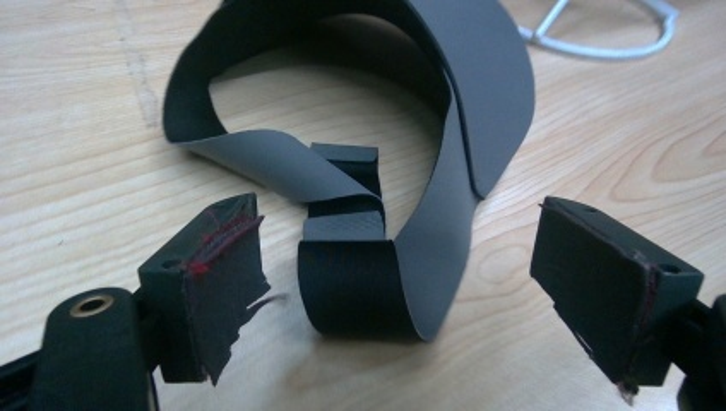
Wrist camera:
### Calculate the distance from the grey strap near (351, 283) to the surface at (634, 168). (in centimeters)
15.4 cm

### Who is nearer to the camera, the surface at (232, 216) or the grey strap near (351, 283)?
the surface at (232, 216)

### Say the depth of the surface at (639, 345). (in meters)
0.067 m

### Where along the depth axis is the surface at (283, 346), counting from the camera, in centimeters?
12.2 cm

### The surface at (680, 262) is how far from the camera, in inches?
2.6 in

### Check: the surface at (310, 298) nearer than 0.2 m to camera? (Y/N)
Y

